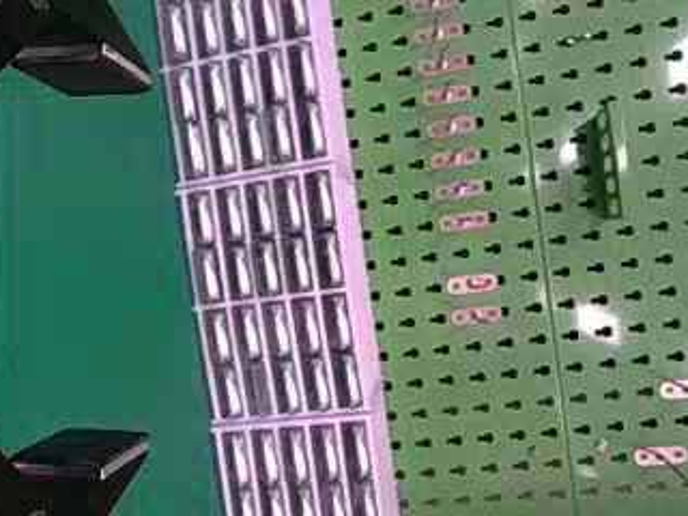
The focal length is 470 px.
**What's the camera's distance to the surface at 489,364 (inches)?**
28.4 inches

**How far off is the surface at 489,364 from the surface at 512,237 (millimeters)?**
204 millimeters

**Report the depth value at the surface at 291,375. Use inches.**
24.7 inches

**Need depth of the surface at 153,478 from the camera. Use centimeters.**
53.0 centimeters

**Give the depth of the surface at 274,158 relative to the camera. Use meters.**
0.627 meters

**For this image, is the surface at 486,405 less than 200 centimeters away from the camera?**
Yes

